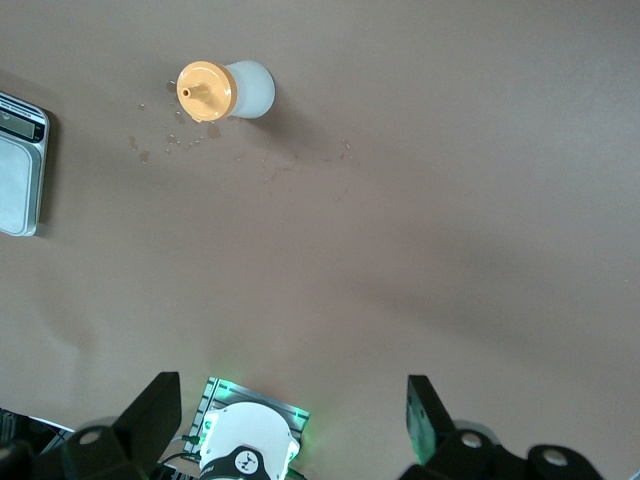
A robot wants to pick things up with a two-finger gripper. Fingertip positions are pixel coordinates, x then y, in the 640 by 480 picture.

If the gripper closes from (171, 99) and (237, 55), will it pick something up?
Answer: Yes

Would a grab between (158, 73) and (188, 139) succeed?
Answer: No

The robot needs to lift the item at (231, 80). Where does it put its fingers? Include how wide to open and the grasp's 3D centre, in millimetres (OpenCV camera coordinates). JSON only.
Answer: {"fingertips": [[212, 49], [220, 129]], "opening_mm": 73, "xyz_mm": [-104, -148, 377]}

